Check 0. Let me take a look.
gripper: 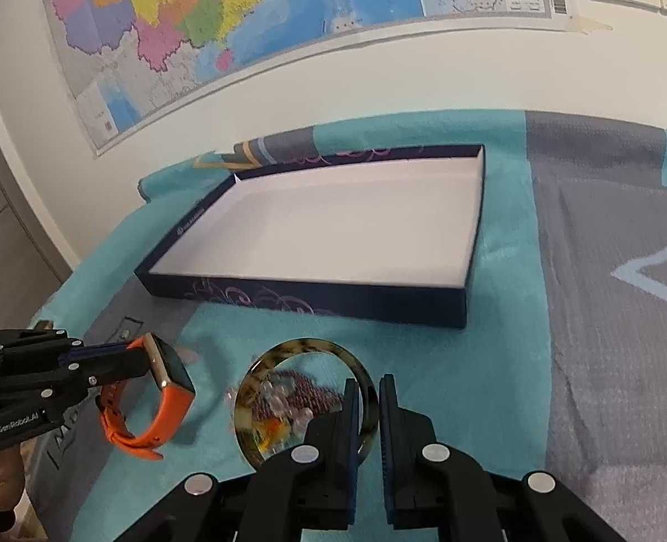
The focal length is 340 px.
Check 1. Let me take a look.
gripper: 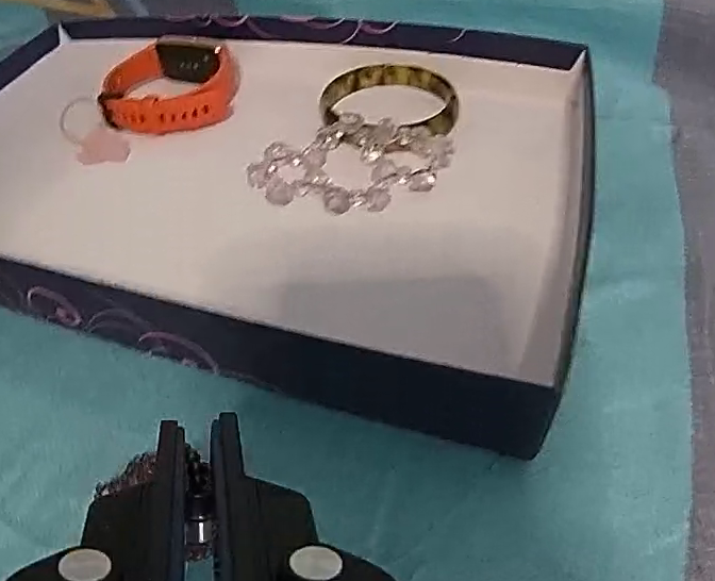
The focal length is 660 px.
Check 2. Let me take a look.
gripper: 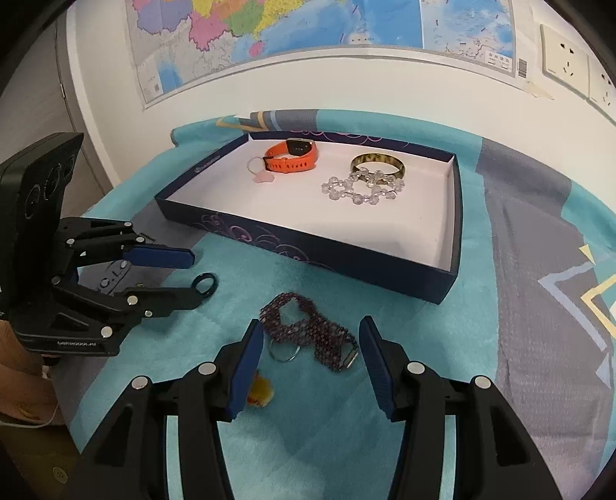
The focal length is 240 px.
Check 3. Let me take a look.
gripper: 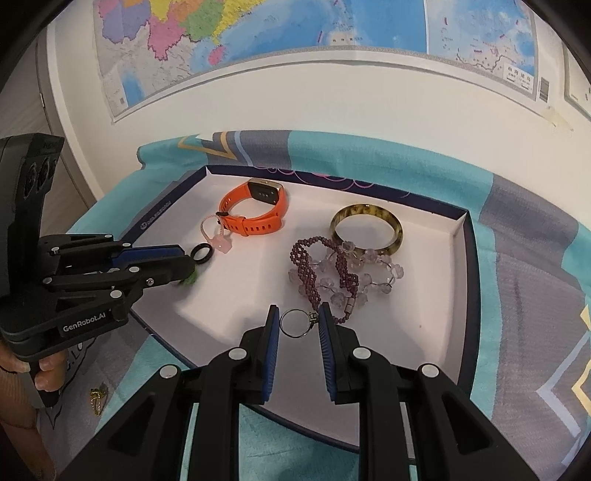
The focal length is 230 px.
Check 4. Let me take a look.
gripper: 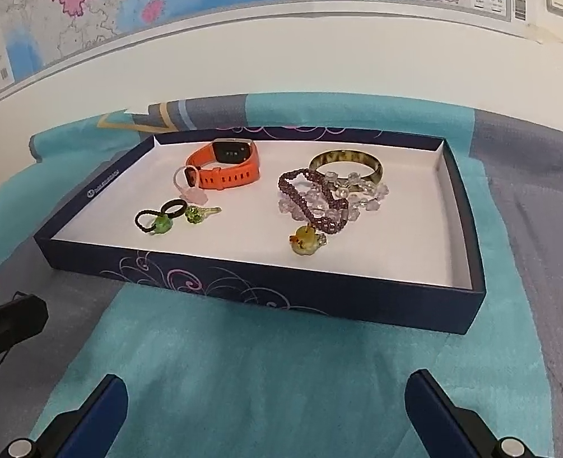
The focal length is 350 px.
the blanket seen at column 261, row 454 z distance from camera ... 0.12 metres
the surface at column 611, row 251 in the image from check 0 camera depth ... 0.17 metres
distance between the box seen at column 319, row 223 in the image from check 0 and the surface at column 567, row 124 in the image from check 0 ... 0.28 metres
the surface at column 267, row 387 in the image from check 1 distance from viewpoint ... 0.18 metres
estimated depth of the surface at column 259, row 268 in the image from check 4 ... 0.16 metres
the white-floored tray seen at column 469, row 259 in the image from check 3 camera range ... 0.13 metres
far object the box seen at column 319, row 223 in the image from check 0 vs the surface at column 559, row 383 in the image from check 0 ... the box seen at column 319, row 223 in the image from check 0
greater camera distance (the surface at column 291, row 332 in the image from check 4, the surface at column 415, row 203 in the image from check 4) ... the surface at column 415, row 203 in the image from check 4
